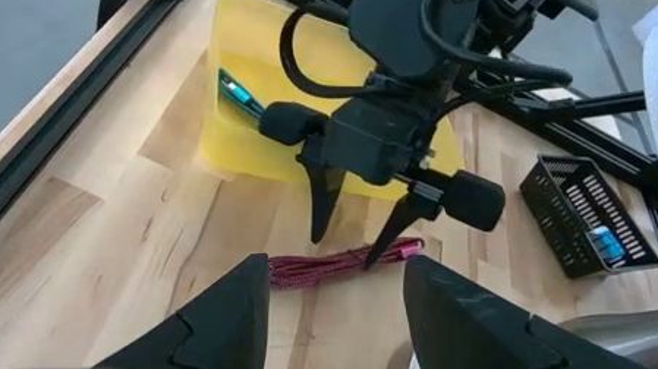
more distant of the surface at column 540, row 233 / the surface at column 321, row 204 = The surface at column 540, row 233.
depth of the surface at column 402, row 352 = 402 mm.
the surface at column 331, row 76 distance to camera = 594 mm.
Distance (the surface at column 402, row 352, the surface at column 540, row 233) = 269 mm.
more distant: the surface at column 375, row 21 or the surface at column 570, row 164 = The surface at column 570, row 164.
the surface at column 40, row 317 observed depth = 308 mm.
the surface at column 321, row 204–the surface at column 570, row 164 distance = 404 mm.
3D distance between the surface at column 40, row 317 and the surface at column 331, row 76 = 415 mm.
